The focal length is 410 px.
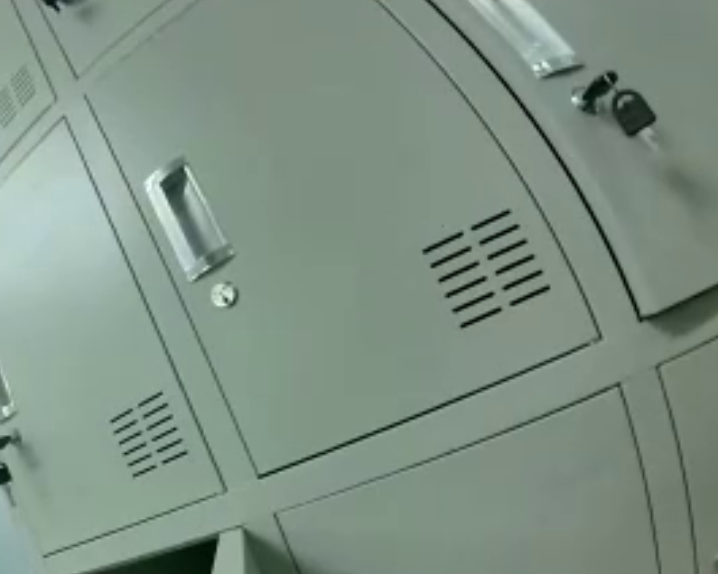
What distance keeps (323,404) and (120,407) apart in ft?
0.61

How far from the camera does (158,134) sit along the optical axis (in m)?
0.36

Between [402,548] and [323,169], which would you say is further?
[323,169]

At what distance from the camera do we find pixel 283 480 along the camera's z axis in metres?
0.28

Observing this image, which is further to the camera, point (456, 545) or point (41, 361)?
point (41, 361)

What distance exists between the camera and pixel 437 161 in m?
0.33

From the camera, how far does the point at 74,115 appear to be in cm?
38.7

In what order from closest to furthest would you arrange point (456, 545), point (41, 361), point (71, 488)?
1. point (456, 545)
2. point (71, 488)
3. point (41, 361)

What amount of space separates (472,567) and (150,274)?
1.140ft

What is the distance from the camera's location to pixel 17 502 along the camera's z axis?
0.977ft

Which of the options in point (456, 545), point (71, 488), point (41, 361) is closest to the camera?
point (456, 545)

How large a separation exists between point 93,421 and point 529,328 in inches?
14.46

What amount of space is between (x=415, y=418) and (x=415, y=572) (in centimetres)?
11.4

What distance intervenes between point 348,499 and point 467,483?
8.5cm

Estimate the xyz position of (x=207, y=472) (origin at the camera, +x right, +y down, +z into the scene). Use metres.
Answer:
(-0.116, 0.146, 0.292)

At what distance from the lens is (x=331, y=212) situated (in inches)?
12.92

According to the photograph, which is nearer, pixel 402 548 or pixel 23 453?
pixel 402 548

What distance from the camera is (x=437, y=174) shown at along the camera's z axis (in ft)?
1.07

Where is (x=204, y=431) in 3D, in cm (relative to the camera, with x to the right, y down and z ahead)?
(-11.9, 11.2, 29.9)

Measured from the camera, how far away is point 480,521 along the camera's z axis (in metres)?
0.27

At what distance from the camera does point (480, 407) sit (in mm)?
289

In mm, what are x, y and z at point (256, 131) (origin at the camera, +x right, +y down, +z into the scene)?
(-76, -132, 351)

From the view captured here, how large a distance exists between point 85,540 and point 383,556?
29.4 cm
